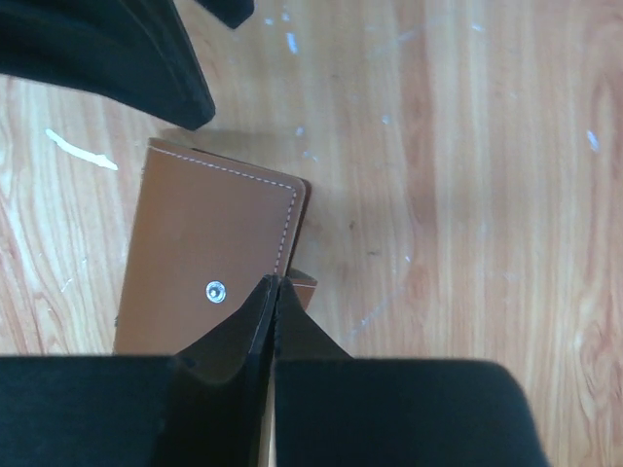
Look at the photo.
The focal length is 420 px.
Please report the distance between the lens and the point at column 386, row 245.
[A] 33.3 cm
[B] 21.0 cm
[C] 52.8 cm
B
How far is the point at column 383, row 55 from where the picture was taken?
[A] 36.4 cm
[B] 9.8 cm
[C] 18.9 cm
C
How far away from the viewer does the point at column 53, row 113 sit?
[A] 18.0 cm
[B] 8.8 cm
A
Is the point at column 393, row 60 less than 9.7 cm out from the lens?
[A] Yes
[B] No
B
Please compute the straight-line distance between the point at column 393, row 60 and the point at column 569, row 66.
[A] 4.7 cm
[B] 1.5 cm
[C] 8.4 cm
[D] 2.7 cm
C
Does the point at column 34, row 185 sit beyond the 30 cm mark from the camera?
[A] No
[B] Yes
A
